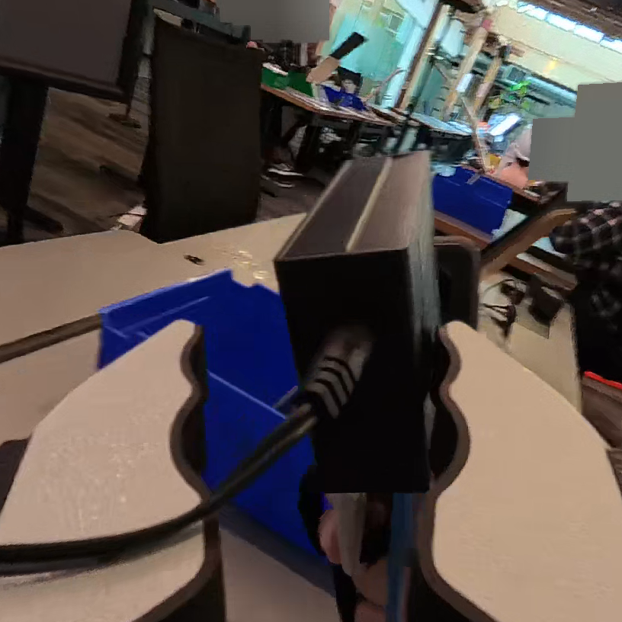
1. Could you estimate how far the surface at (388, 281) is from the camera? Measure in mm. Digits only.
115
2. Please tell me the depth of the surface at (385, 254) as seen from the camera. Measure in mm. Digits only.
113
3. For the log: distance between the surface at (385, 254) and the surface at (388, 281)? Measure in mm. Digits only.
5
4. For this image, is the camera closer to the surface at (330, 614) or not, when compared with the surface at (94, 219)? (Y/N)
Y
